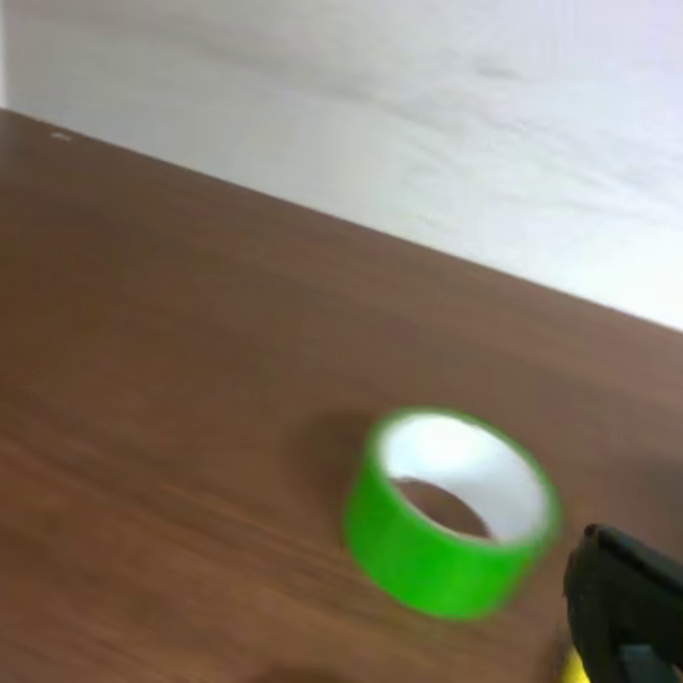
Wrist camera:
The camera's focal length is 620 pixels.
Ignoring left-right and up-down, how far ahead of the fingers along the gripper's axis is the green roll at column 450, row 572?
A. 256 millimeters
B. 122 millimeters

B. 122 millimeters

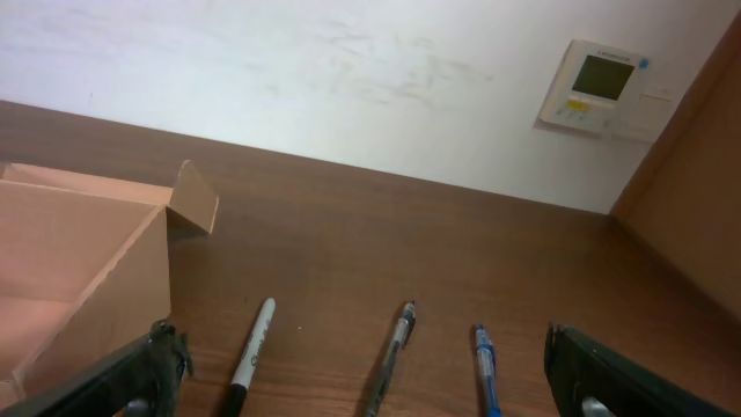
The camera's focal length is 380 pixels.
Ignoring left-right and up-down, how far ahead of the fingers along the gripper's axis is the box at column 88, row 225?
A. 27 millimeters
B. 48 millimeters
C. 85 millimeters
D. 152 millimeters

D. 152 millimeters

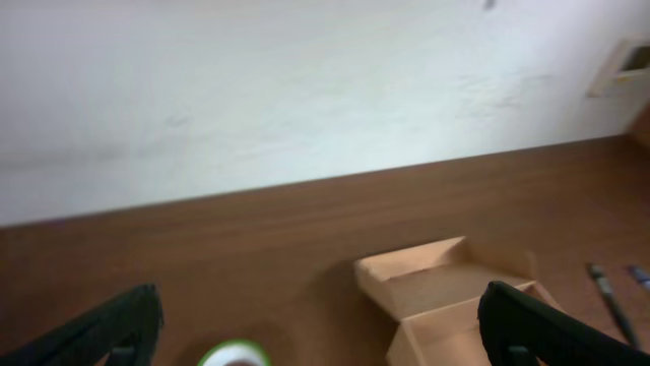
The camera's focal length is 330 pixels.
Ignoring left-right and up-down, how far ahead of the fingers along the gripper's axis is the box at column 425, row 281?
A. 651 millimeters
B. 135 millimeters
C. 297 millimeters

C. 297 millimeters

